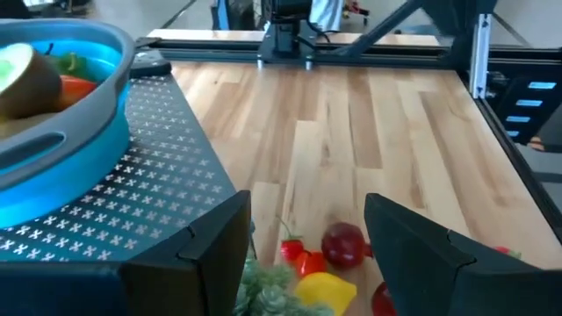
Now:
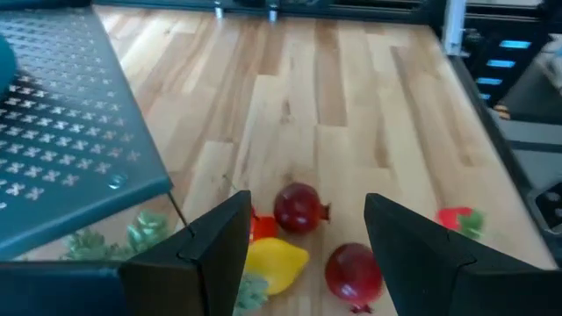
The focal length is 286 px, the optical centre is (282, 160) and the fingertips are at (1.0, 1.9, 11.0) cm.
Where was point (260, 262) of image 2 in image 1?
[312, 294]
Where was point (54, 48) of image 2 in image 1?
[144, 104]
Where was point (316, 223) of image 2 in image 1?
[361, 259]
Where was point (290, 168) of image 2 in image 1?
[333, 208]
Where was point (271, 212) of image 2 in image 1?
[319, 248]
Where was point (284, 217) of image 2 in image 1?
[332, 253]
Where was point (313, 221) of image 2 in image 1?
[358, 258]
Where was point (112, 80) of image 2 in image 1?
[192, 129]
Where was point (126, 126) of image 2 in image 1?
[208, 166]
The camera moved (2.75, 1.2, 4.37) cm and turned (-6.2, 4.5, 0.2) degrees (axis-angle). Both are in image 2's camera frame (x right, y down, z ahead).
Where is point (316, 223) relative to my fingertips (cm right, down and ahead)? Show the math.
In image 1: (361, 259)
Lens distortion: small
With the camera's turn undone = (361, 259) rotated by (6.2, -4.5, -0.2) degrees = (336, 224)
Shift in x = 336 - 316 = 20 px
Pixels from centre = 336 - 282 = 54 px
Depth = (focal length · move right - pixels from centre · move ahead) / shift = (286 · 2.75 - 54 · 4.37) / 20 = (786.5 - 235.98) / 20 = 550.52 / 20 = 27.5 cm
Right of the camera = (x - centre x) · depth / focal length = (316 - 282) · 27.5 / 286 = 3.3 cm
Down from the camera = (y - centre y) · depth / focal length = (223 - 160) · 27.5 / 286 = 6.1 cm
Offset = (right, down, depth) - fingertips = (3.3, 6.1, 27.5) - (1.0, 1.9, 11.0) = (2.3, 4.2, 16.5) cm
Would the fingertips close on that exact spot? no
